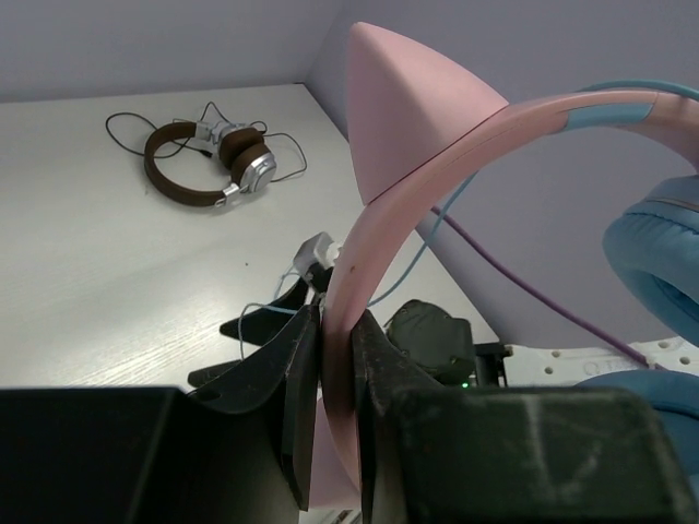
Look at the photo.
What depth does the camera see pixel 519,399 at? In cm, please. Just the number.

3.3

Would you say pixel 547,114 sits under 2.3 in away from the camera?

No

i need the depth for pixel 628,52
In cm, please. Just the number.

56.6

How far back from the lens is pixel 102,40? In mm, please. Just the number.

599

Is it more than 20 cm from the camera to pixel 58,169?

Yes

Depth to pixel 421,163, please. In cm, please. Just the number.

11.4

